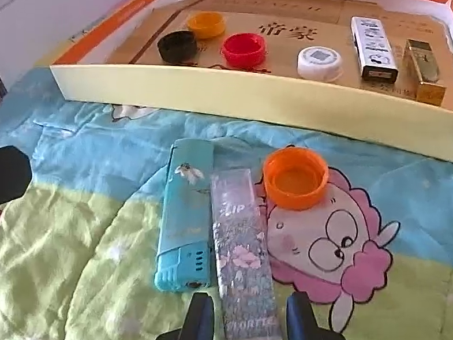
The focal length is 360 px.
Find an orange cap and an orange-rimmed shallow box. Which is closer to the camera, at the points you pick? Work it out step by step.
Orange cap: pixel (296, 174), depth ≈ 17.3 cm
Orange-rimmed shallow box: pixel (300, 7), depth ≈ 30.6 cm
Depths: 17.3 < 30.6
Answer: orange cap
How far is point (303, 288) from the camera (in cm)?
14.3
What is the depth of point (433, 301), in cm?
13.4
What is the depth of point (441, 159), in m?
0.181
